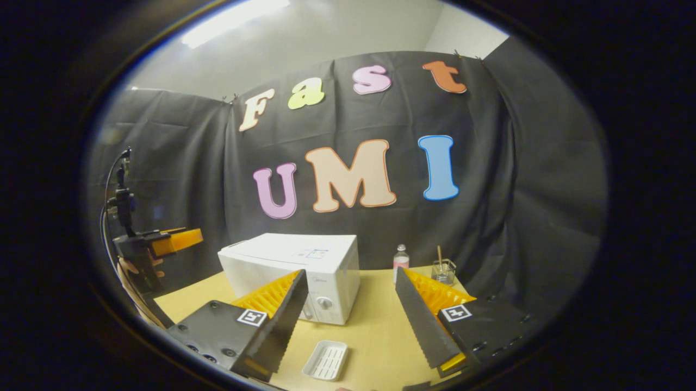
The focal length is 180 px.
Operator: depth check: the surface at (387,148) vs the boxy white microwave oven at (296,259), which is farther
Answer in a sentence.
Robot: The surface at (387,148), it's more distant.
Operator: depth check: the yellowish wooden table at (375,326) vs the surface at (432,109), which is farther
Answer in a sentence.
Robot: The surface at (432,109), it's more distant.
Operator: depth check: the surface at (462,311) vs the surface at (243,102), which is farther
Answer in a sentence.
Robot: The surface at (243,102), it's more distant.
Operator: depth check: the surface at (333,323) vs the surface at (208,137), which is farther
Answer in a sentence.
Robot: The surface at (208,137), it's more distant.
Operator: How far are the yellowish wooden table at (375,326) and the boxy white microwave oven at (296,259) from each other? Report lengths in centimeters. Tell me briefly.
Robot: Somewhere around 32.1 cm.
